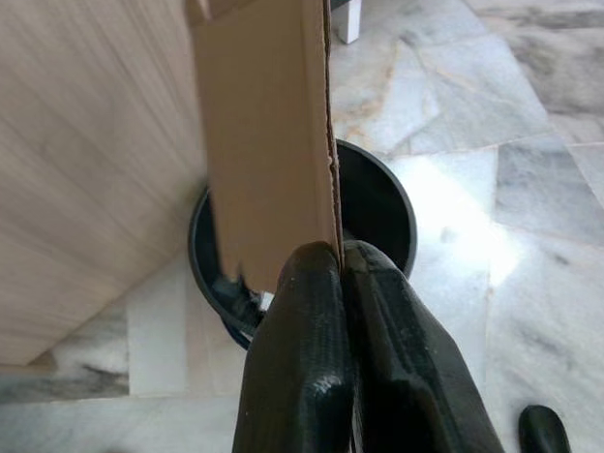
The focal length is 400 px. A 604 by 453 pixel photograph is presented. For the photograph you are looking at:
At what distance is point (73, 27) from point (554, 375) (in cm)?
82.0

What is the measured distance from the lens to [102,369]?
0.71 metres

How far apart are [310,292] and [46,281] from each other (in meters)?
0.55

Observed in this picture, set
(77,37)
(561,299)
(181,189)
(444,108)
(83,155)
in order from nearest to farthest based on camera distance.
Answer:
(77,37) → (83,155) → (181,189) → (561,299) → (444,108)

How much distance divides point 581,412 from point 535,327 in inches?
5.75

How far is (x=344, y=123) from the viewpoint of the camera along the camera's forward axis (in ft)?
2.88

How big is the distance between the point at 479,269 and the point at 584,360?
0.23 m

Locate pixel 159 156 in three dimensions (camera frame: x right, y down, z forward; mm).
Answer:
(-171, -84, 471)

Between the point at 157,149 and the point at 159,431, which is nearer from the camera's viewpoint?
the point at 157,149

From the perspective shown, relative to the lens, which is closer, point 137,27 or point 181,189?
point 137,27

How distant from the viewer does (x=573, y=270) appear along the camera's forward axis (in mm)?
734

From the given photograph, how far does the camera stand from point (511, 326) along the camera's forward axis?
69.6 centimetres

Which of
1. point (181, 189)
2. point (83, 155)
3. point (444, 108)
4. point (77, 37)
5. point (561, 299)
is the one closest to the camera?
point (77, 37)

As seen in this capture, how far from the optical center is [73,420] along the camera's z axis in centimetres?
68.1

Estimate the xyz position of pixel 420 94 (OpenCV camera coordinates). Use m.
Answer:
(0.271, -0.302, 0.895)

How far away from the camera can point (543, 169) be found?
2.681 ft

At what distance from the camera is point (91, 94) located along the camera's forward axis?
0.36 m

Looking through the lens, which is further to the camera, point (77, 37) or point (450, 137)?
point (450, 137)

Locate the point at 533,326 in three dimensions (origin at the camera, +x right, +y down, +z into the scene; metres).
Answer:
(0.414, 0.179, 0.696)

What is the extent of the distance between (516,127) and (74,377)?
3.345 ft

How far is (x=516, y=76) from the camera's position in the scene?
90.2 centimetres

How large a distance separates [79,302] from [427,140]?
0.73m

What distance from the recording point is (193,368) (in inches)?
27.52
